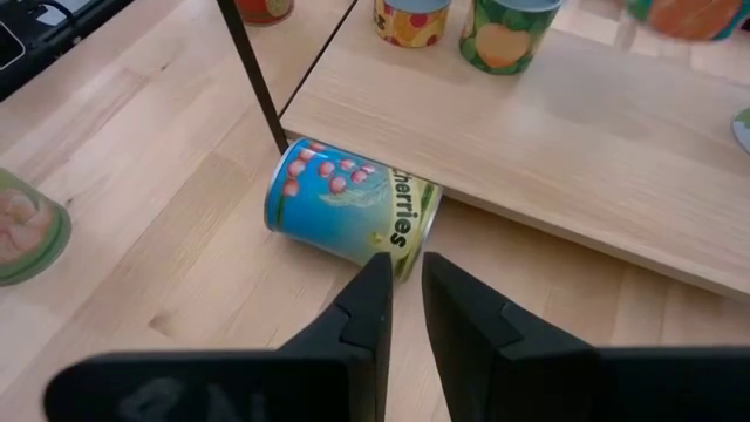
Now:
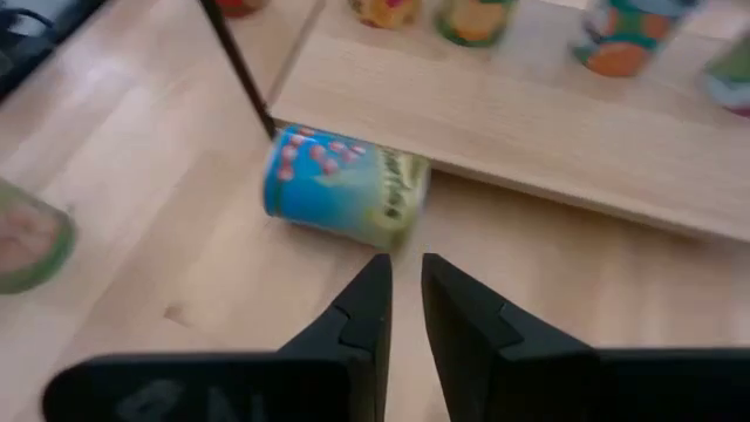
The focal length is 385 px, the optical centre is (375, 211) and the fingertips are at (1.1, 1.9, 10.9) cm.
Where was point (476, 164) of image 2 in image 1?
[489, 195]
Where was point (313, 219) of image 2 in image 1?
[314, 238]
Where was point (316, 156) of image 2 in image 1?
[324, 173]
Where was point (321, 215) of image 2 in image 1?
[323, 234]
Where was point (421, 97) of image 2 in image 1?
[438, 121]
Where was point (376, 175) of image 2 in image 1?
[385, 197]
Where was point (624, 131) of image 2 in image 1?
[647, 174]
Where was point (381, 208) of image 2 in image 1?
[386, 233]
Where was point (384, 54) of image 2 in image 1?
[405, 73]
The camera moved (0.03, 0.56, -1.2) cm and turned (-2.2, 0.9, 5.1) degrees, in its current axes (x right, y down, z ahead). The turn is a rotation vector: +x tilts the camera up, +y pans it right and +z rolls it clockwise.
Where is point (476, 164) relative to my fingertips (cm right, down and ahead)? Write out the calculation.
In image 1: (489, 195)
Lens distortion: small
With the camera's turn undone = (489, 195) rotated by (2.2, -0.9, -5.1) degrees = (480, 170)
Shift in y = 170 - 164 = 6 px, too small to triangulate
Depth by eye: about 26.7 cm
Right of the camera = (x - centre x) * depth / focal length = (476 - 375) * 26.7 / 385 = 7.0 cm
Down from the camera = (y - centre y) * depth / focal length = (164 - 211) * 26.7 / 385 = -3.3 cm
From the fingertips = (right, down, depth) - fingertips = (7.0, -3.3, 26.7) - (1.1, 1.9, 10.9) = (5.9, -5.2, 15.8) cm
Would the fingertips close on that exact spot? no
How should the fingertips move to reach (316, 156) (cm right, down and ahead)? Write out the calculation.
In image 1: (324, 173)
Lens distortion: small
With the camera's turn undone = (324, 173) rotated by (2.2, -0.9, -5.1) degrees = (314, 163)
Shift in y = 163 - 156 = 7 px, too small to triangulate
Depth by eye: about 24.0 cm
Right of the camera = (x - centre x) * depth / focal length = (316 - 375) * 24.0 / 385 = -3.7 cm
Down from the camera = (y - centre y) * depth / focal length = (156 - 211) * 24.0 / 385 = -3.4 cm
From the fingertips = (right, down, depth) - fingertips = (-3.7, -3.4, 24.0) - (1.1, 1.9, 10.9) = (-4.8, -5.3, 13.1) cm
Would the fingertips close on that exact spot? no
